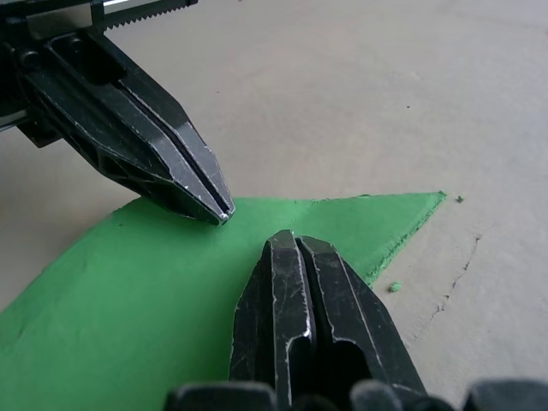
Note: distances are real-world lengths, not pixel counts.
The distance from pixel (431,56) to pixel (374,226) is 11.6 cm.
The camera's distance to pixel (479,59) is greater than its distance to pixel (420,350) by 7.5 cm.
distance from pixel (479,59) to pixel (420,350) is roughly 14.8 cm
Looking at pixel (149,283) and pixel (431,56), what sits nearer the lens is pixel (149,283).
